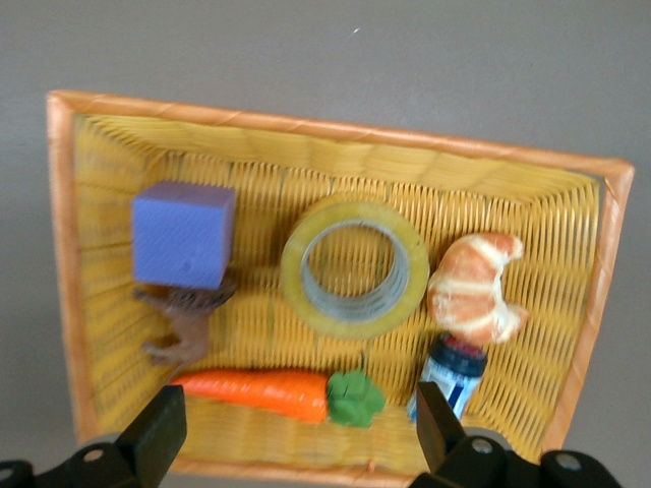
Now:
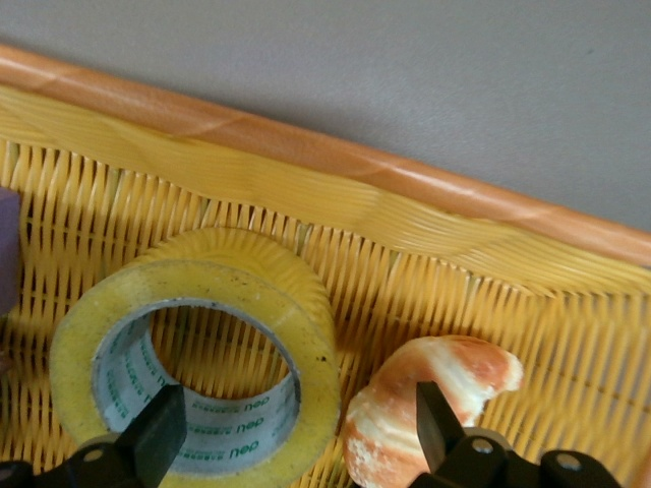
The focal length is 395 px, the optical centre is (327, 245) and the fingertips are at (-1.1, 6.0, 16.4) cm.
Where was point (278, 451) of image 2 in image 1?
[398, 301]
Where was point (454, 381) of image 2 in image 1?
[485, 253]
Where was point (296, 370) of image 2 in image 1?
[404, 253]
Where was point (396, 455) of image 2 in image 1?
[461, 296]
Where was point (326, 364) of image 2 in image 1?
[419, 247]
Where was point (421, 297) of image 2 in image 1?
[459, 216]
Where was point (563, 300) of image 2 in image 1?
[539, 203]
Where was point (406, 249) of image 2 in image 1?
[447, 188]
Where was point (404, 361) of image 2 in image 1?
[456, 248]
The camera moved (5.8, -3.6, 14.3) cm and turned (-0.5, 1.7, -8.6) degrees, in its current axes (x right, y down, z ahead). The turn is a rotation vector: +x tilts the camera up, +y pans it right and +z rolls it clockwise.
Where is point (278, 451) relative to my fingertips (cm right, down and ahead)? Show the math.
Same point in image 1: (398, 301)
Lens distortion: small
With the camera's turn undone = (398, 301) rotated by (0.5, -1.7, 8.6) degrees = (377, 306)
Parallax in y = 306 - 451 = -145 px
Pixels from centre = 306 - 245 = 61 px
Depth = (focal length * move down - pixels from centre * move ahead) / parallax = (395 * (-3.6) - 61 * 14.3) / (-145) = (-1422 - 872.3) / (-145) = -2294.3 / (-145) = 15.8 cm
Right of the camera = (x - centre x) * depth / focal length = (278 - 327) * 15.8 / 395 = -2.0 cm
Down from the camera = (y - centre y) * depth / focal length = (451 - 245) * 15.8 / 395 = 8.2 cm
Offset = (right, down, depth) - fingertips = (-2.0, 8.2, 15.8) - (-1.1, 6.0, 16.4) = (-0.9, 2.2, -0.6) cm
Between the fingers? no
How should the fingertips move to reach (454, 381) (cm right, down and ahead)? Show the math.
Same point in image 1: (485, 253)
Lens distortion: small
With the camera's turn undone = (485, 253) rotated by (0.5, -1.7, 8.6) degrees = (469, 272)
Parallax in y = 272 - 381 = -109 px
Pixels from centre = 272 - 245 = 27 px
Depth = (focal length * move down - pixels from centre * move ahead) / parallax = (395 * (-3.6) - 27 * 14.3) / (-109) = (-1422 - 386.1) / (-109) = -1808.1 / (-109) = 16.6 cm
Right of the camera = (x - centre x) * depth / focal length = (454 - 327) * 16.6 / 395 = 5.3 cm
Down from the camera = (y - centre y) * depth / focal length = (381 - 245) * 16.6 / 395 = 5.7 cm
Offset = (right, down, depth) - fingertips = (5.3, 5.7, 16.6) - (-1.1, 6.0, 16.4) = (6.4, -0.3, 0.2) cm
Between the fingers? no
